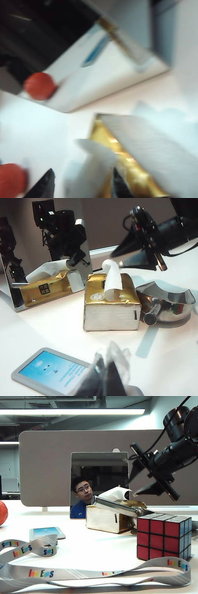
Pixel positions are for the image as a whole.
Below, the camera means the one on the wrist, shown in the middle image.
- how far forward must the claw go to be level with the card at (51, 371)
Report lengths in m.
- 0.143 metres
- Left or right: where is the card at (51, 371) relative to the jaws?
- left
